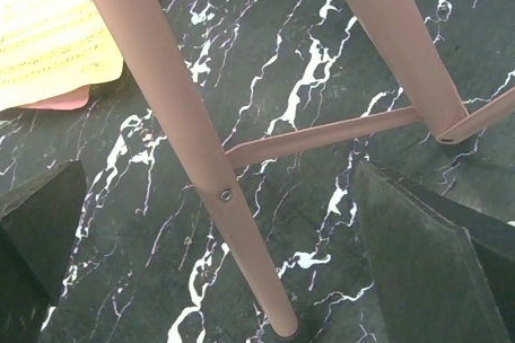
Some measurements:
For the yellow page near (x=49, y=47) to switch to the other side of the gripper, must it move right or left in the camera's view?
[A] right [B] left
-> [A]
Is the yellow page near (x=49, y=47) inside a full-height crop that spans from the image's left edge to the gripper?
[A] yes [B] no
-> [A]
